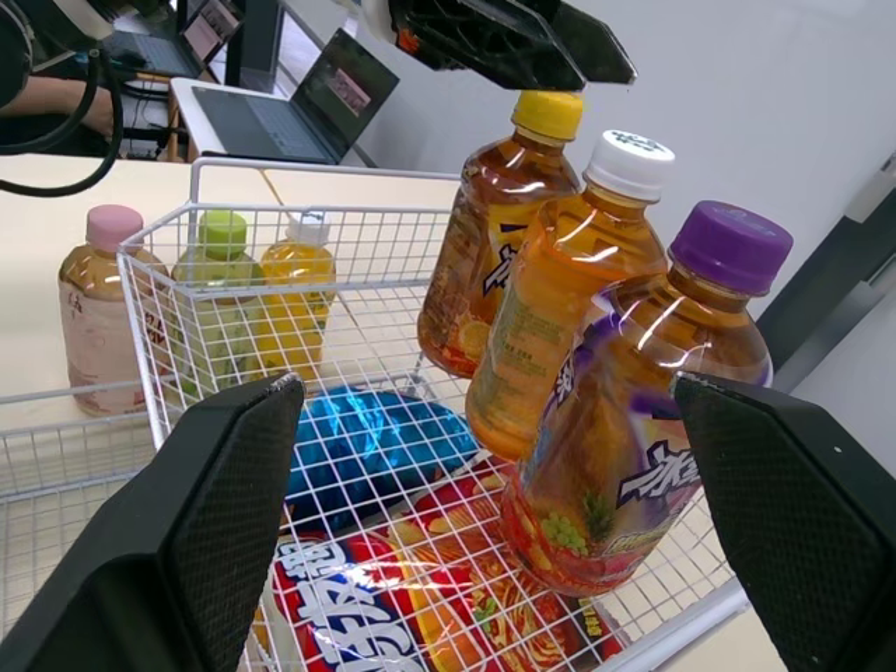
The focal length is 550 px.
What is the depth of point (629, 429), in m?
0.171
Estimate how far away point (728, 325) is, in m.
0.162
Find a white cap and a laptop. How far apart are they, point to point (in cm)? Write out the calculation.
White cap: at (630, 164), depth ≈ 19.4 cm
Laptop: at (315, 126), depth ≈ 113.4 cm
Gap in the image plane ≈ 52.0 cm
Depth gap = 113.4 - 19.4 = 94.0 cm
Distance = √(gap in the image plane² + depth gap²) = √(52.0² + 94.0²) = 107.4 cm
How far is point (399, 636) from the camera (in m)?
0.244
